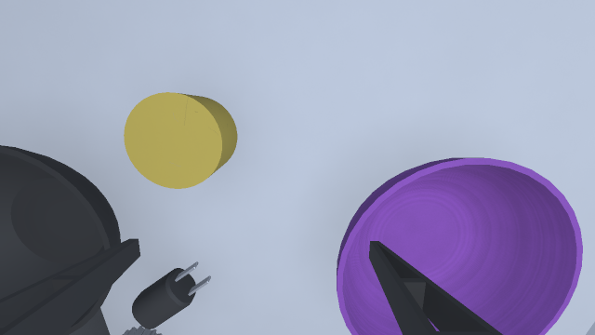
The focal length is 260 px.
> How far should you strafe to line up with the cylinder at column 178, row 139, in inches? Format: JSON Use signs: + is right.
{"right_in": -1.6}
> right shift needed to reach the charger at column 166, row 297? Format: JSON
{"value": false}
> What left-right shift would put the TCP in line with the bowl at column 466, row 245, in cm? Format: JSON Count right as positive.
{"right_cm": 13.0}
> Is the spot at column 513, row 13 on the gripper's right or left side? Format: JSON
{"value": "right"}
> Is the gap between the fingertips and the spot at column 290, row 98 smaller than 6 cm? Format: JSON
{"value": false}
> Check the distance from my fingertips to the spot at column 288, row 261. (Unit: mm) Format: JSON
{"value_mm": 91}
